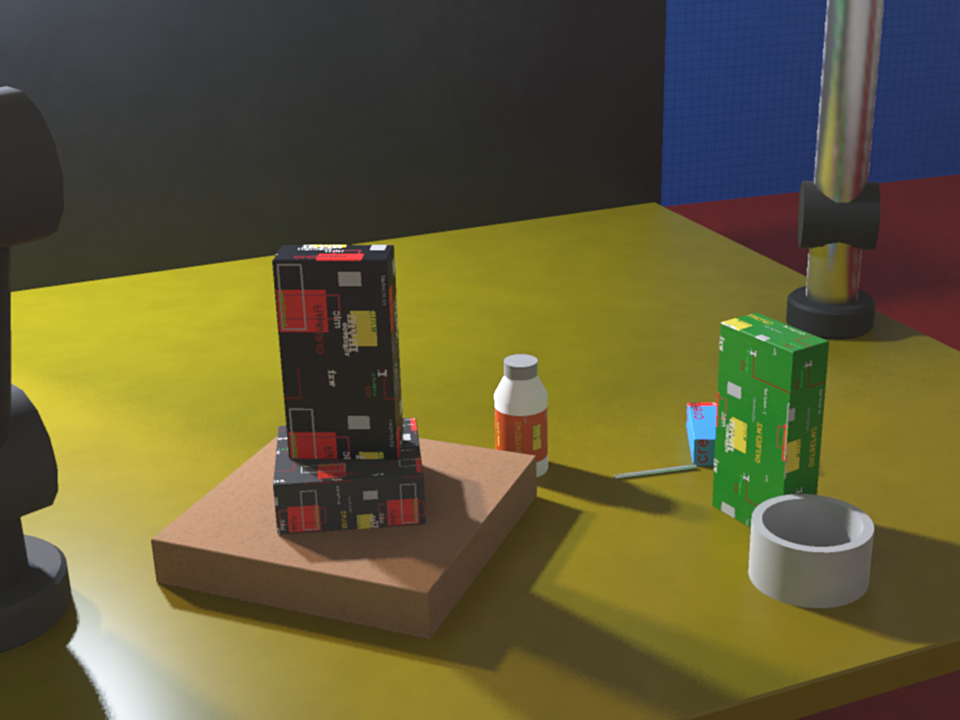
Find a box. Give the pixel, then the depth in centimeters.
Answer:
[339, 351], 103.4 centimeters

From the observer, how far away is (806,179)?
4344mm

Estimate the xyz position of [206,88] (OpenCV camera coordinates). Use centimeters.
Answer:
(-35.4, -35.1, 173.9)

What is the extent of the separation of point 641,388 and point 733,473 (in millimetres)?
285

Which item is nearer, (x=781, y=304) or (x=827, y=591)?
(x=827, y=591)

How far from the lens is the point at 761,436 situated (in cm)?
108.3

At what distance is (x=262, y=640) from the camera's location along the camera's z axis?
38.77 inches

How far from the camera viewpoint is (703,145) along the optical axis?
13.756 ft

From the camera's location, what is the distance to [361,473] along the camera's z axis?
1.05 metres

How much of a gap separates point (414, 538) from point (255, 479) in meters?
0.17

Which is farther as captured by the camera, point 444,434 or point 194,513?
point 444,434

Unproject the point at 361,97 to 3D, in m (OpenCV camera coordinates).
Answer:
(-0.161, -0.356, 1.822)

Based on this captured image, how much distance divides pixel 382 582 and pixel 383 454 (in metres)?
0.12

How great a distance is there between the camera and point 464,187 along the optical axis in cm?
192.6

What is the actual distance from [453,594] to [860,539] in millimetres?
308

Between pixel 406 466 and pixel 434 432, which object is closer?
pixel 406 466

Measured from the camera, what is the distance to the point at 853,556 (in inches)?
39.23

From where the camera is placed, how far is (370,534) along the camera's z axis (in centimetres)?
104.6
